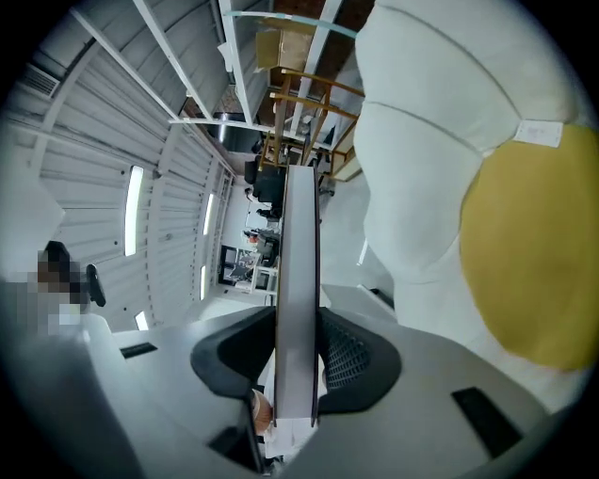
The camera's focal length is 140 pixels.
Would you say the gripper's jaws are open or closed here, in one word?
Open
Does the point located at <298, 263> lie farther from the camera than point <327, 255>?
No.
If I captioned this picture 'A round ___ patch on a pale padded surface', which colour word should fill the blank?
Yellow
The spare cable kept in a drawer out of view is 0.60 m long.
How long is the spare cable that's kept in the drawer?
The spare cable is 0.60 m long.
Which is at less depth: point <183, 280> or point <229, 179>?
point <183, 280>
In three-dimensional space, how far apart are point <229, 179> and the point located at <298, 263> in metres? Leave out the unit.
5.67
which is nearer, point <188, 162> or point <192, 258>
point <188, 162>
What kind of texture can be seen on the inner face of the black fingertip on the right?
A grid-like mesh texture
